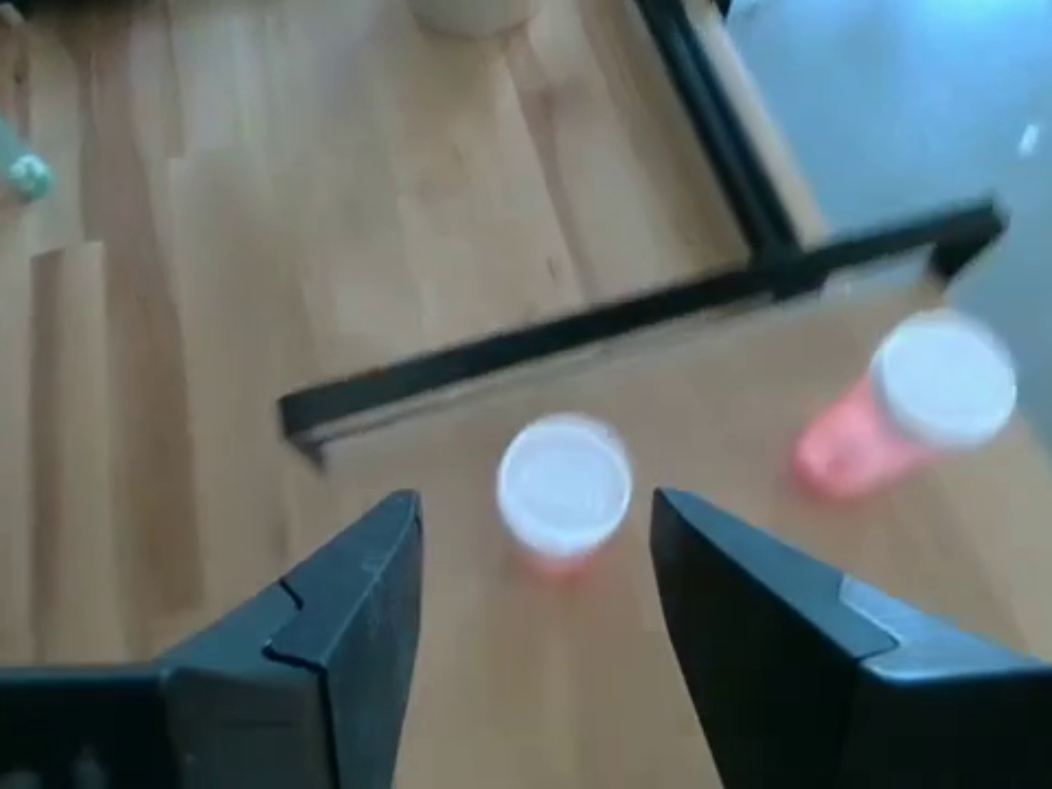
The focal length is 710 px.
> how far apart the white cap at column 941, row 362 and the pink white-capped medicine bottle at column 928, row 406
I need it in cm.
1.0
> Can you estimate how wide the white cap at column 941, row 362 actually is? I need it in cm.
2.8
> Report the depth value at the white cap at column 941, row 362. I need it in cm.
14.5
